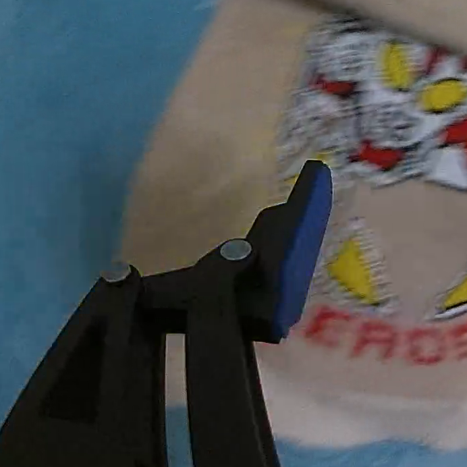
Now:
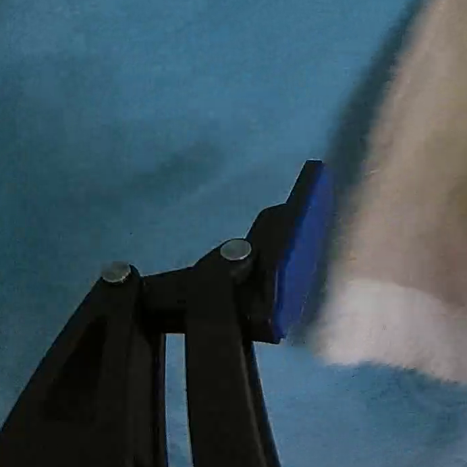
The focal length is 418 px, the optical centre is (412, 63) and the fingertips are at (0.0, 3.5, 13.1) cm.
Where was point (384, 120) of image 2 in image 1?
[136, 194]
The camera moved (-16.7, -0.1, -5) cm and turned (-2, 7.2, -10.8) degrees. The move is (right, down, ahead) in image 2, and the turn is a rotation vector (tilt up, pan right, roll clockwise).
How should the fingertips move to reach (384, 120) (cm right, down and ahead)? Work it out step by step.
Match in image 1: (136, 194)
Lens distortion: too large to triangulate
Estimated depth ~ 23.1 cm
Right of the camera = (x - centre x) * depth / focal length = (384 - 412) * 23.1 / 418 = -1.5 cm
Down from the camera = (y - centre y) * depth / focal length = (120 - 63) * 23.1 / 418 = 3.1 cm
From the fingertips = (right, down, depth) - fingertips = (-1.5, 3.1, 23.1) - (0.0, 3.5, 13.1) = (-1.5, -0.4, 10.0) cm
Between the fingers? no
